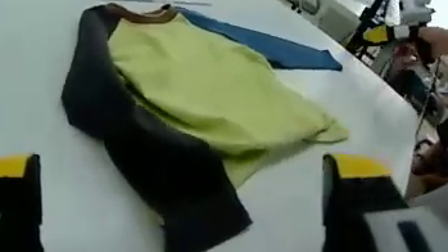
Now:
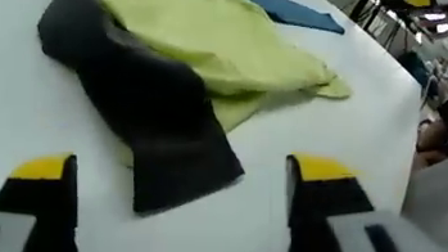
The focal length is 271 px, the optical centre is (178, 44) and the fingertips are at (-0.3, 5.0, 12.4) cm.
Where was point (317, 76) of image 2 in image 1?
[317, 126]
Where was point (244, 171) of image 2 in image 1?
[252, 221]
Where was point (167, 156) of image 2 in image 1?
[189, 216]
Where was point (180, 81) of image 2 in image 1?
[195, 155]
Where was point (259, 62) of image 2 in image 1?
[263, 119]
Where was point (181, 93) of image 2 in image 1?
[199, 166]
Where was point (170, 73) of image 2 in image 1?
[186, 150]
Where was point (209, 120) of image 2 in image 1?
[221, 178]
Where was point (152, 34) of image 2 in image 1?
[166, 99]
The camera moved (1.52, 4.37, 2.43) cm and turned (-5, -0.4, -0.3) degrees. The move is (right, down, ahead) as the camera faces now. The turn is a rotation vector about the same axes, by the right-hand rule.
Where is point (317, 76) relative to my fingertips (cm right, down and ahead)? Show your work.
In image 1: (317, 126)
Lens distortion: too large to triangulate
Estimated depth ~ 29.4 cm
Right of the camera ~ 16.7 cm
Down from the camera ~ 3.9 cm
From the fingertips = (right, down, depth) - fingertips = (16.7, 3.9, 29.4) - (-0.3, 5.0, 12.4) = (17.0, -1.1, 17.0) cm
If I closed now, would that point be between the fingertips? no
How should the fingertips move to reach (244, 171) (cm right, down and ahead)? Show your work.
In image 1: (252, 221)
Lens distortion: too large to triangulate
Estimated depth ~ 18.0 cm
Right of the camera ~ 4.9 cm
Down from the camera ~ 9.4 cm
From the fingertips = (right, down, depth) - fingertips = (4.9, 9.4, 18.0) - (-0.3, 5.0, 12.4) = (5.2, 4.4, 5.6) cm
If I closed now, would that point be between the fingertips? no
